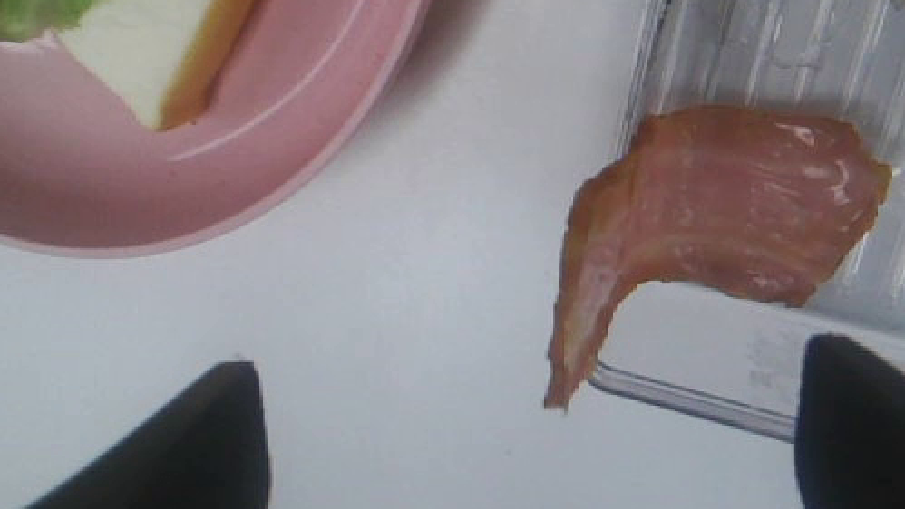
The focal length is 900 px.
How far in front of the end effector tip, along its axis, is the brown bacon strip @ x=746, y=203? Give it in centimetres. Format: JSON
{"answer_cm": 9.9}
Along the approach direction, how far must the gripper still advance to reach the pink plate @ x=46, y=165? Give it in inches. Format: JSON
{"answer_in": 5.5}
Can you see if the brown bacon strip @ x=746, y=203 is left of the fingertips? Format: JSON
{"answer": false}
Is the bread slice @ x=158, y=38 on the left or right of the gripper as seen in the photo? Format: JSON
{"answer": "left"}
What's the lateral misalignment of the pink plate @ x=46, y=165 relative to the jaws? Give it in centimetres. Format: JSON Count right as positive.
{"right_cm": -12.7}
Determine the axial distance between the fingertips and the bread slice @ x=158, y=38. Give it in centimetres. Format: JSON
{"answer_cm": 12.0}
